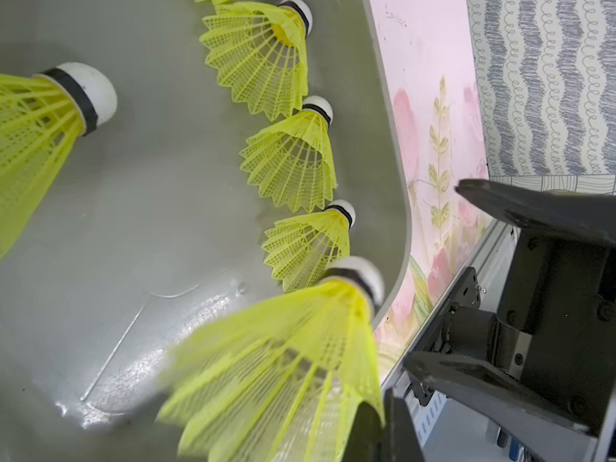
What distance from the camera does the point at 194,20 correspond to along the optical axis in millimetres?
223

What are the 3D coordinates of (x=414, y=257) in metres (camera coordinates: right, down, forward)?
(0.127, 0.029, 0.405)

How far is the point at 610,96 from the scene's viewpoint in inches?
17.56

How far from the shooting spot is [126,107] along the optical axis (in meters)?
0.205

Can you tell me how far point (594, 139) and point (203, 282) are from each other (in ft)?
1.952

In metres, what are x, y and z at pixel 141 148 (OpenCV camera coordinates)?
(-0.085, -0.042, 0.211)

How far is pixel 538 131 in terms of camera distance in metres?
0.542

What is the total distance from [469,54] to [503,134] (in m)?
0.181

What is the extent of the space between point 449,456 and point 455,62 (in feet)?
1.721

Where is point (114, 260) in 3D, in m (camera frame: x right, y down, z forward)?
(-0.095, 0.014, 0.207)

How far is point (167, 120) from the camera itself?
0.717ft

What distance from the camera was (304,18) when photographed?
0.800 feet

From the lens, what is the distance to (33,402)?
0.186m

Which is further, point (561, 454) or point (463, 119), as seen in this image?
point (463, 119)

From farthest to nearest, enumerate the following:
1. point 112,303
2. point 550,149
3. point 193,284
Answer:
point 550,149
point 193,284
point 112,303

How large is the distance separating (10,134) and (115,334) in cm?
10.5

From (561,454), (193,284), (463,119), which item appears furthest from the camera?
(463,119)

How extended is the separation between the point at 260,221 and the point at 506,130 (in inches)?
20.79

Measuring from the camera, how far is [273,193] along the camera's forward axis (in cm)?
26.3

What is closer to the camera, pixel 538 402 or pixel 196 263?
pixel 538 402

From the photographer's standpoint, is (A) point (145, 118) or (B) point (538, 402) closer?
(B) point (538, 402)

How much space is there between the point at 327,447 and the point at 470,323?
1.215 feet

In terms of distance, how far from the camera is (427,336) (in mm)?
422
